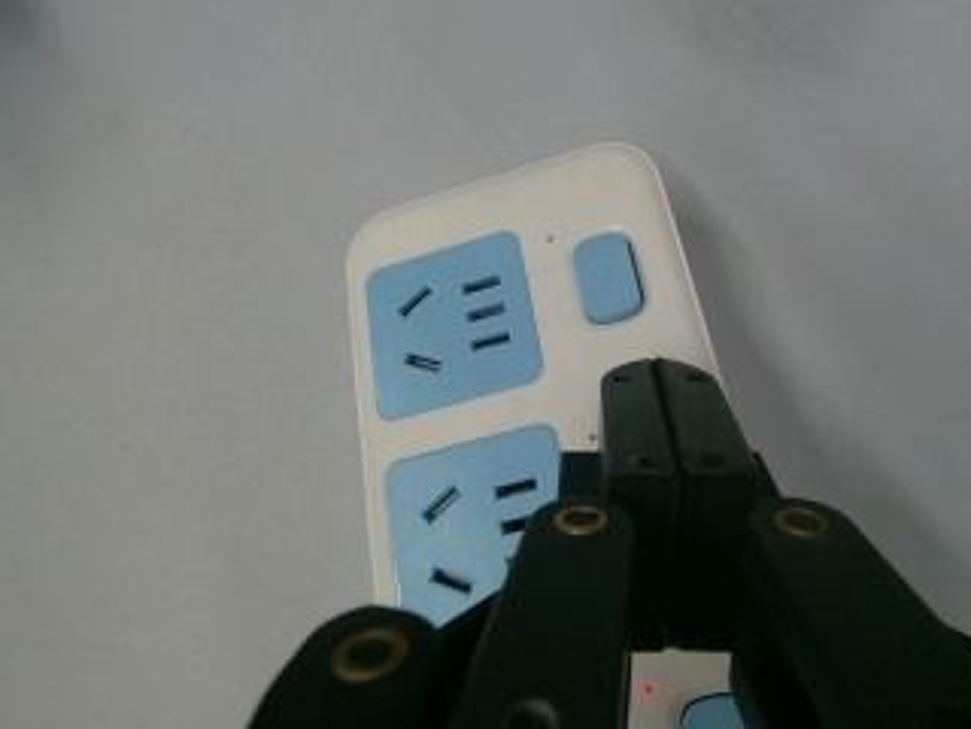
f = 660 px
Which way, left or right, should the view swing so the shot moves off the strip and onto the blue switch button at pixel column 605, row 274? Right.
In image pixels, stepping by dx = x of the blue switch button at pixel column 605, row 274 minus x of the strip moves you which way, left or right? Right.
